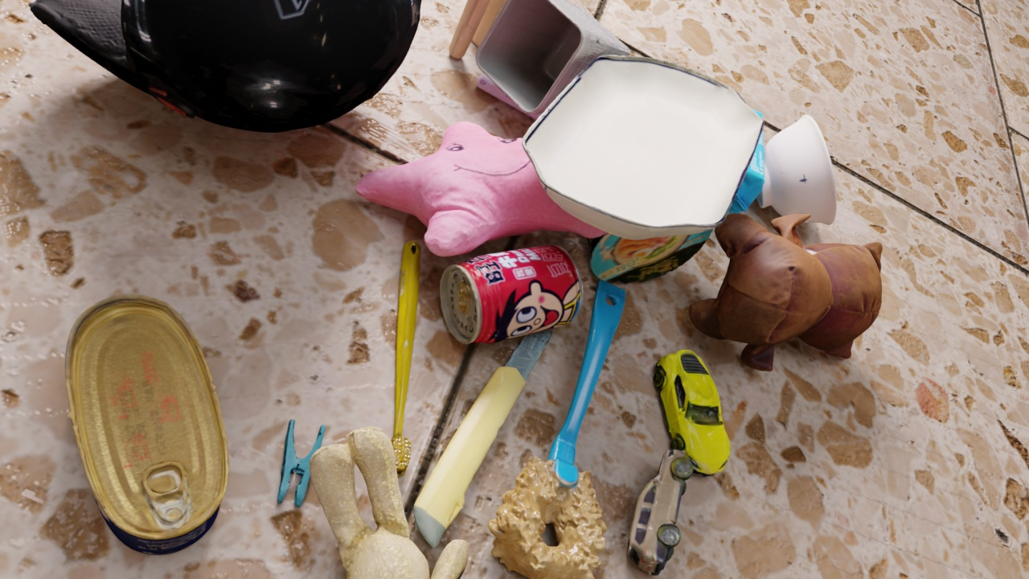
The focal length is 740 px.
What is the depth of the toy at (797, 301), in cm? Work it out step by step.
Endpoints: (689, 307), (881, 305)
Real size ~ 17.5 cm
Size in the image = sqrt((881 - 689)**2 + (307 - 305)**2) = 192 px
Depth = focal length * real size / size in the image = 740 * 17.5 / 192 = 67.4 cm
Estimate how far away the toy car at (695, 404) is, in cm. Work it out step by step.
Endpoints: (675, 352), (709, 475)
Real size ~ 10.4 cm
Size in the image = sqrt((709 - 675)**2 + (475 - 352)**2) = 128 px
Depth = focal length * real size / size in the image = 740 * 10.4 / 128 = 60.1 cm
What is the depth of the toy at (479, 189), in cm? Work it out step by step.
Endpoints: (356, 186), (602, 233)
Real size ~ 20.7 cm
Size in the image = sqrt((602 - 356)**2 + (233 - 186)**2) = 250 px
Depth = focal length * real size / size in the image = 740 * 20.7 / 250 = 61.3 cm
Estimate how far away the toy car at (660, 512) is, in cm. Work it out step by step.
Endpoints: (671, 450), (647, 574)
Real size ~ 9.1 cm
Size in the image = sqrt((671 - 647)**2 + (574 - 450)**2) = 126 px
Depth = focal length * real size / size in the image = 740 * 9.1 / 126 = 53.4 cm
